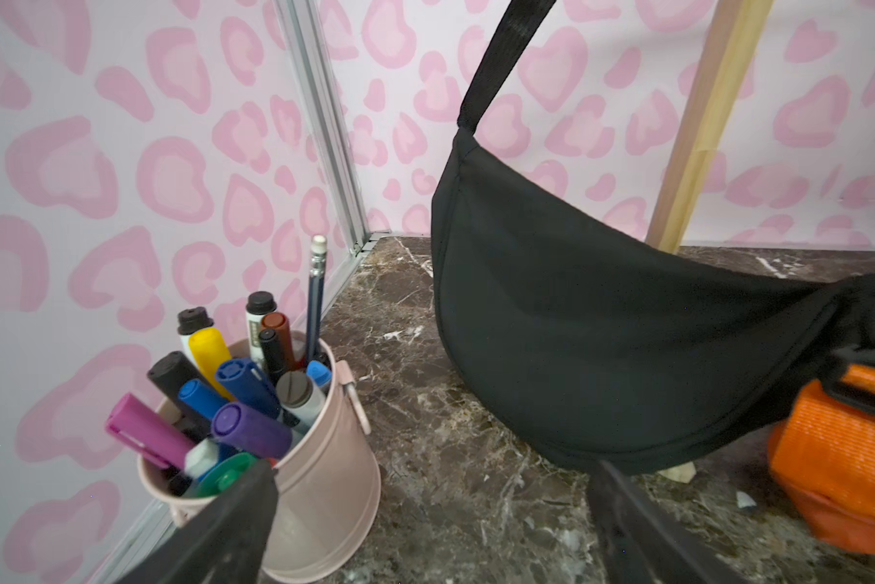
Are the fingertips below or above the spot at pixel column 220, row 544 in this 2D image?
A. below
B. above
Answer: B. above
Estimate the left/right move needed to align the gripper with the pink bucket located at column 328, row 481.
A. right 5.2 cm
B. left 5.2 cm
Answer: B. left 5.2 cm
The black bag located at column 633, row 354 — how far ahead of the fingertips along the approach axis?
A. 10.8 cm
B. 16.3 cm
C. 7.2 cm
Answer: A. 10.8 cm
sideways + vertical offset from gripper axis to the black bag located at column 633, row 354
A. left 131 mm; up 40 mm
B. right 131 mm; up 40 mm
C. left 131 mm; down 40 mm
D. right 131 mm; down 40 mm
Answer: D. right 131 mm; down 40 mm
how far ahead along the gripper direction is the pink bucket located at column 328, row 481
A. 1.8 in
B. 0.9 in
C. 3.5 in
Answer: A. 1.8 in
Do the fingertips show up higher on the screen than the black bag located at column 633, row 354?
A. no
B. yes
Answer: A. no
